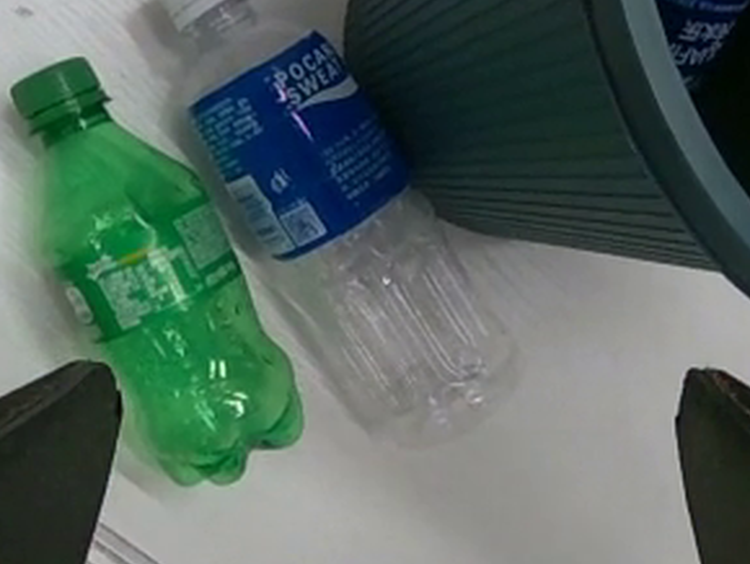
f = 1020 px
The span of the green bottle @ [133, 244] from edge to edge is 5.8 centimetres.
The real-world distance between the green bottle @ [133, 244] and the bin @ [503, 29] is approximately 15.3 centimetres.
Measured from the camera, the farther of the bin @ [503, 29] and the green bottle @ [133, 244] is the green bottle.
